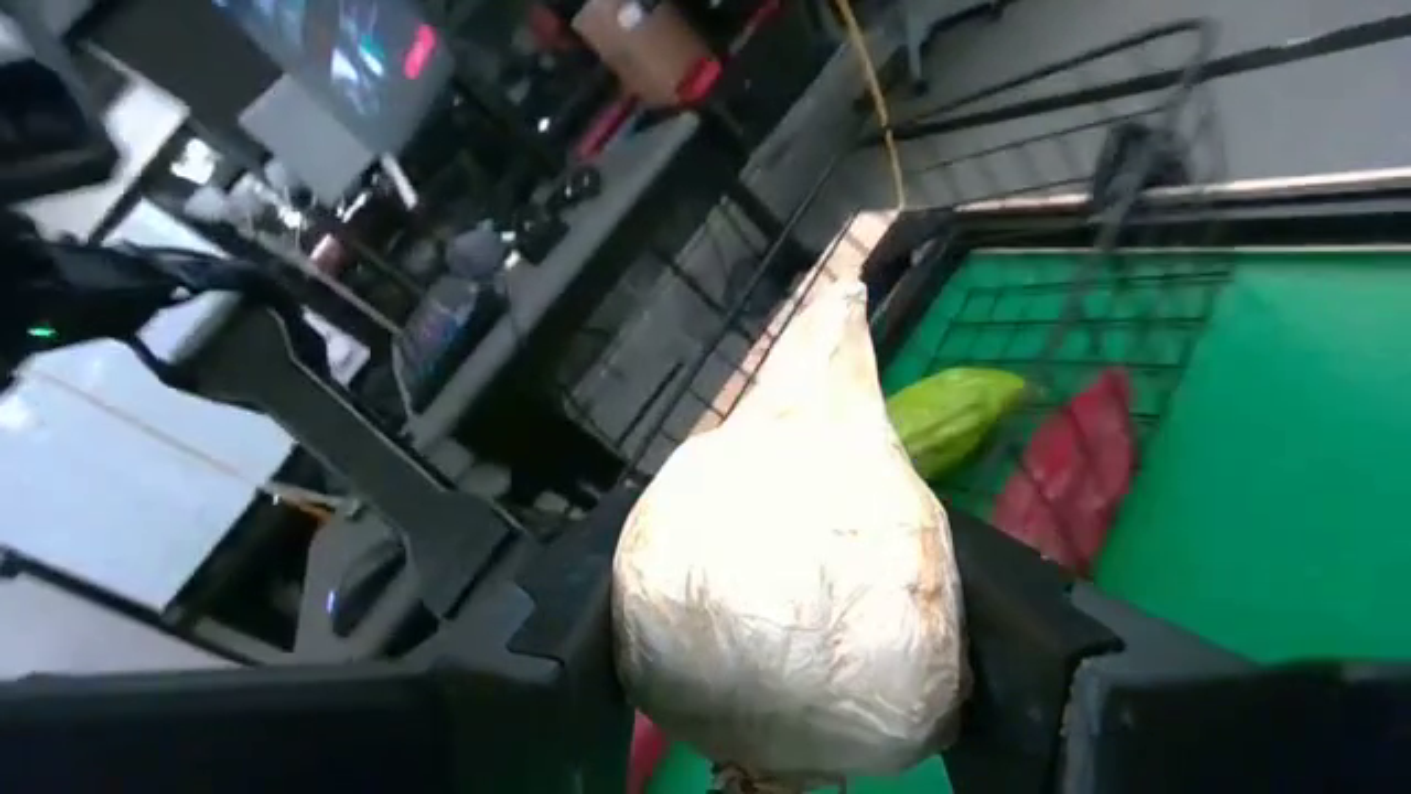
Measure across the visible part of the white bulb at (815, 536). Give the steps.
True size: about 3.9 cm
Opposite edges: (613, 571), (944, 514)
Apparent size = sqrt((944 - 613)^2 + (571 - 514)^2) = 336 px
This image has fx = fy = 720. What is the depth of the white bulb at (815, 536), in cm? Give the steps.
Distance = focal length * true size / apparent size = 720 * 3.9 / 336 = 8.4 cm
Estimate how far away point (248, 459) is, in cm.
268.4
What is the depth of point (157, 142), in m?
2.44
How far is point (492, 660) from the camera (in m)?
0.06
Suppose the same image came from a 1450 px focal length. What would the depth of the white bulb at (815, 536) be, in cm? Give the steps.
Distance = focal length * true size / apparent size = 1450 * 3.9 / 336 = 16.8 cm
